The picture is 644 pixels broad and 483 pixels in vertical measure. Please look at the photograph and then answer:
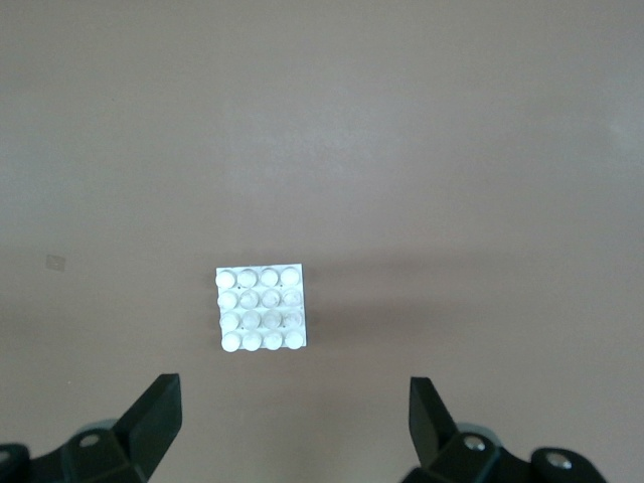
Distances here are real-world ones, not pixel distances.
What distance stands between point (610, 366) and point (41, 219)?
0.898m

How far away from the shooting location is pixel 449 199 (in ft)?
1.862

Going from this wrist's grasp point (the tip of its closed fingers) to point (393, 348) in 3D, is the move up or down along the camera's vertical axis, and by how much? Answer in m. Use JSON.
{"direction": "down", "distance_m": 0.102}

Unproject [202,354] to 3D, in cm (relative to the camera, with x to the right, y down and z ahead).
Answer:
(-19.1, 17.5, 60.9)

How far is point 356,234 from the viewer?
579 millimetres

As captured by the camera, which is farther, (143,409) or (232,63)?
(232,63)

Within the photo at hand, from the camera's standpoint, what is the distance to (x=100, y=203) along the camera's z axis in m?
0.582

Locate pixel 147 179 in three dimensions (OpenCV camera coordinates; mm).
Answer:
(-263, -94, 576)

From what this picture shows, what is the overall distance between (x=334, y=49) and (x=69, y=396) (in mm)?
676

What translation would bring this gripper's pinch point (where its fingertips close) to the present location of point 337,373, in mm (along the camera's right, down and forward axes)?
(31, 144, 442)

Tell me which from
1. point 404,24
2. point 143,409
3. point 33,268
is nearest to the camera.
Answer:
point 143,409

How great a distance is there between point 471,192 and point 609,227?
0.211 meters

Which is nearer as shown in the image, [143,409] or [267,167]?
[143,409]

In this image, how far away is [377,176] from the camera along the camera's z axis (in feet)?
1.859

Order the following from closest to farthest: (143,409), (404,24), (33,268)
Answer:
1. (143,409)
2. (404,24)
3. (33,268)

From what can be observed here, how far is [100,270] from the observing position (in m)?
0.595

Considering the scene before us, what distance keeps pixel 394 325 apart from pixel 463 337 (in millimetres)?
106

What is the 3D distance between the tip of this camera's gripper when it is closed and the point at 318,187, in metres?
0.431

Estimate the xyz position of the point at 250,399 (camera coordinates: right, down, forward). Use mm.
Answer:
(-118, 249, 615)

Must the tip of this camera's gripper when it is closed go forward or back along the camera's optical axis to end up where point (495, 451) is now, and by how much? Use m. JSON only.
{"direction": "back", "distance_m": 0.063}

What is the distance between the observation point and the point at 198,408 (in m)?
0.619

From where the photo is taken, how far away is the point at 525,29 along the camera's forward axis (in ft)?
1.760

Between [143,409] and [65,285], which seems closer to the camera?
[143,409]

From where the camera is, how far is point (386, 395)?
60.7 cm

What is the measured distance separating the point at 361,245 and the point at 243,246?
17.8cm

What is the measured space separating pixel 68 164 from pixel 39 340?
283 mm

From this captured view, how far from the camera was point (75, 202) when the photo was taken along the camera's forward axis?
1.912 feet
